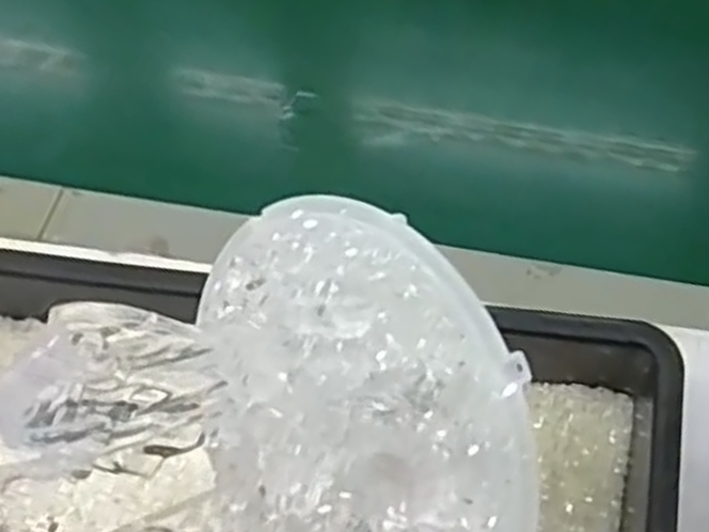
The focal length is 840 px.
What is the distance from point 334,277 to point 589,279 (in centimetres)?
30.2

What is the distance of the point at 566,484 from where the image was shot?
42.3cm

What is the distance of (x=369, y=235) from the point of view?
221mm

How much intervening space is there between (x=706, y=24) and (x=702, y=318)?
17.25 inches

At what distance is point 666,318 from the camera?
478mm

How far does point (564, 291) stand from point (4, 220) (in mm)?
345

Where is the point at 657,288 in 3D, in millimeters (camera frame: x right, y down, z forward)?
(184, 13, 484)

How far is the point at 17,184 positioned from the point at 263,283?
381mm

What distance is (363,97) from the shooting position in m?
0.98

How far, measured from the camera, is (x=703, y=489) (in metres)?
0.43

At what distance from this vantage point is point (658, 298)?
1.578 feet

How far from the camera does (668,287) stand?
0.48 metres

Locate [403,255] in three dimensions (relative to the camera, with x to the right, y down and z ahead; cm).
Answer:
(1.3, -0.2, 21.5)

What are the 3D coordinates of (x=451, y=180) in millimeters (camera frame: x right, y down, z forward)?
(112, -95, 939)

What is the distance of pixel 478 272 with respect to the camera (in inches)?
20.44

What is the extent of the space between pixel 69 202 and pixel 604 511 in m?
0.38

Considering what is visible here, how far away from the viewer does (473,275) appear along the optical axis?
1.708ft
